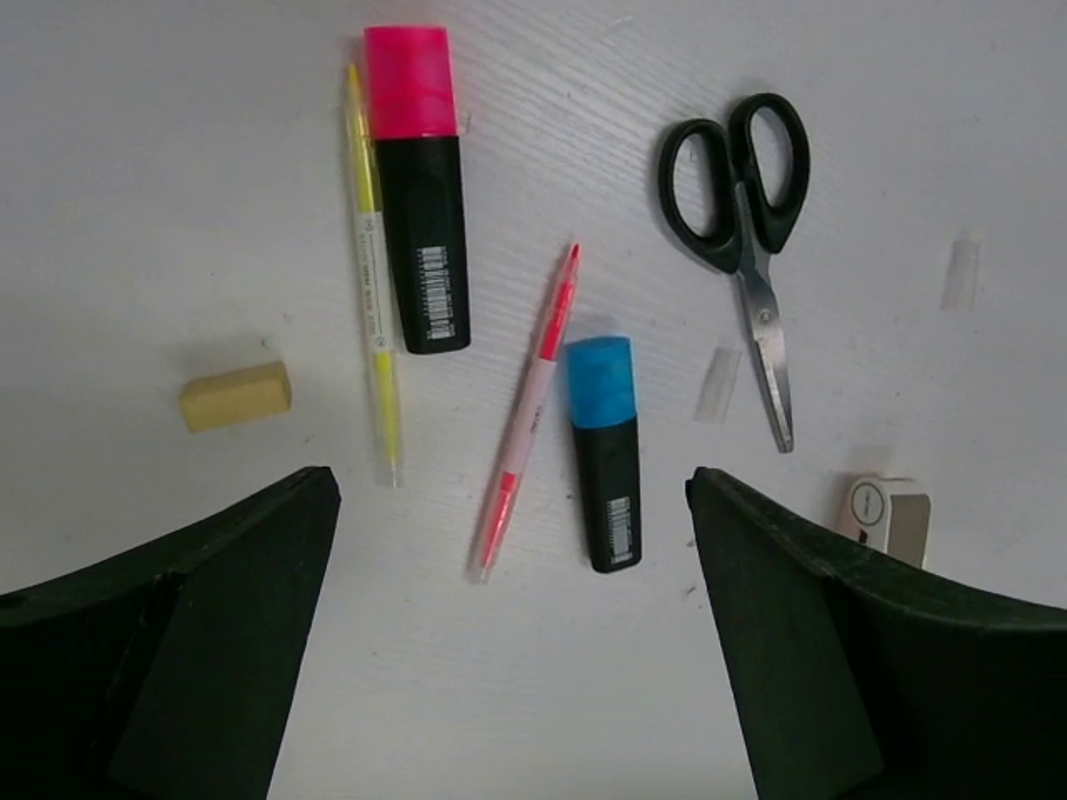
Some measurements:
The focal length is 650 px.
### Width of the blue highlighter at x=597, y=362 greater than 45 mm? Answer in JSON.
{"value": false}

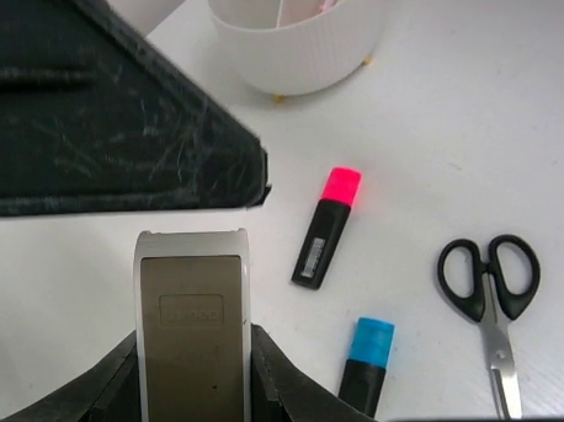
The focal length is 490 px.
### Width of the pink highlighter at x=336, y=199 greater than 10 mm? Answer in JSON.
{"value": true}

